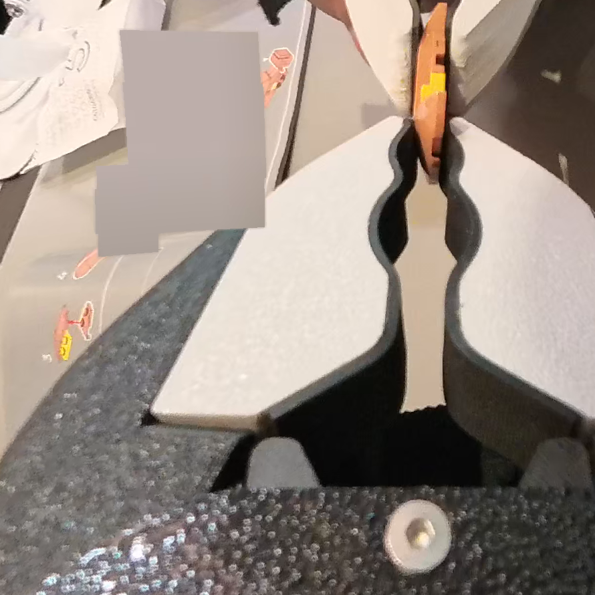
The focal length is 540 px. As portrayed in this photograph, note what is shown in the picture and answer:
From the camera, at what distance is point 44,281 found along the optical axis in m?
0.30

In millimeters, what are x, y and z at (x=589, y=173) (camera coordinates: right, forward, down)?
(107, 175, -44)

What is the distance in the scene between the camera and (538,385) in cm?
6.5

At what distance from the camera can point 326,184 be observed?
101 millimetres

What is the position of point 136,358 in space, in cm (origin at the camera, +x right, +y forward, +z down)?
(-1.9, 8.0, 0.6)

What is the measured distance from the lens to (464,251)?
93 mm

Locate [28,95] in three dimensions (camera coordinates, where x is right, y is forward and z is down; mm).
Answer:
(-220, 495, -177)

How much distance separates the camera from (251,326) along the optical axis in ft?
0.26

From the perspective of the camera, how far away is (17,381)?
311 millimetres

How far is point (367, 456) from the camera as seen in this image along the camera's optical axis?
0.21 meters

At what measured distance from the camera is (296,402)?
0.07m

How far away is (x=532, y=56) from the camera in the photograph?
0.20 metres
